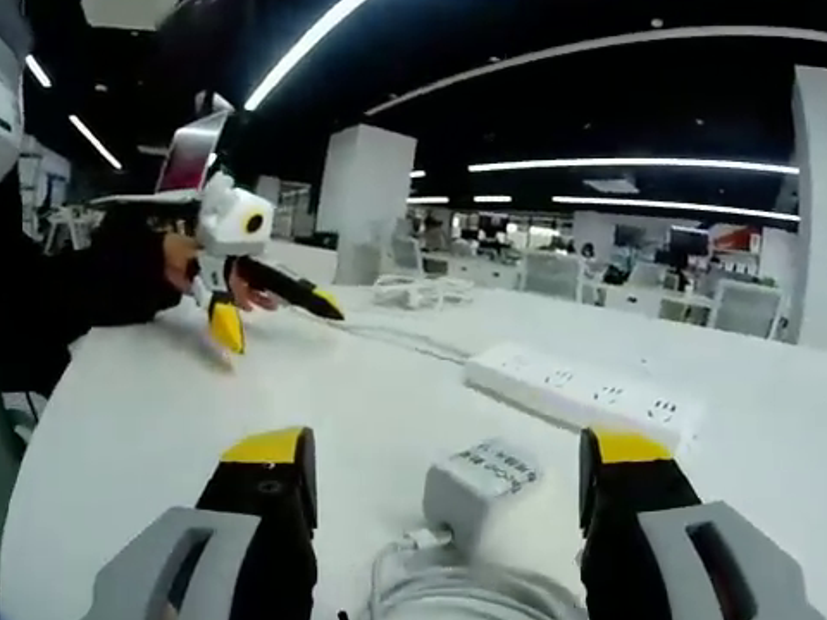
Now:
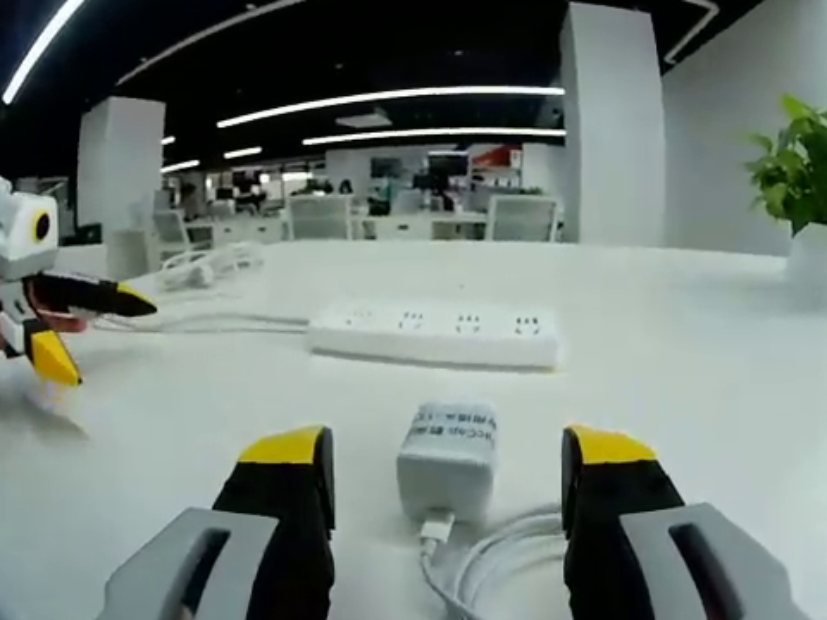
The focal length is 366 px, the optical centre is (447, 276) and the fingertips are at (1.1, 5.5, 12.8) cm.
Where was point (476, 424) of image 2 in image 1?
[515, 470]
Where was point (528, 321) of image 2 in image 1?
[666, 406]
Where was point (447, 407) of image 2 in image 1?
[506, 447]
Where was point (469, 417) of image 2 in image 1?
[515, 462]
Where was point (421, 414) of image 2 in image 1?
[482, 445]
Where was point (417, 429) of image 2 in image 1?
[465, 453]
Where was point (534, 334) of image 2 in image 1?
[664, 421]
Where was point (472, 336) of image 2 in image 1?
[606, 407]
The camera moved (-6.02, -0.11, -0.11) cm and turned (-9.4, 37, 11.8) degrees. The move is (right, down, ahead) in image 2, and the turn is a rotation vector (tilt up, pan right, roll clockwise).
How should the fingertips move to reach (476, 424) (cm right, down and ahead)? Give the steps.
Same point in image 1: (515, 470)
Lens distortion: large, but it has little effect on this depth
Without the rotation = (515, 470) rotated by (9.4, -37, -11.8) degrees = (305, 414)
Shift in x = 305 - 476 = -171 px
Pixels from centre = 305 - 447 = -142 px
Depth = (focal length * move right - pixels from centre * move ahead) / shift = (366 * (-6.02) - (-142) * (-0.11)) / (-171) = (-2203.32 - 15.62) / (-171) = -2218.94 / (-171) = 13.0 cm
Right of the camera: about 1.1 cm
Down from the camera: about 5.6 cm
From the fingertips = (right, down, depth) - fingertips = (1.1, 5.6, 13.0) - (1.1, 5.5, 12.8) = (0.0, 0.1, 0.2) cm
Is that point where the fingertips would close? yes
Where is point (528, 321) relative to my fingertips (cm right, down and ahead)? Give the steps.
Same point in image 1: (666, 406)
Lens distortion: too large to triangulate
Depth by eye: about 28.7 cm
Right of the camera = (x - centre x) * depth / focal length = (528 - 447) * 28.7 / 366 = 6.4 cm
Down from the camera = (y - centre y) * depth / focal length = (321 - 276) * 28.7 / 366 = 3.5 cm
From the fingertips = (right, down, depth) - fingertips = (6.4, 3.5, 28.7) - (1.1, 5.5, 12.8) = (5.3, -2.0, 15.9) cm
Is that point where the fingertips would close? no
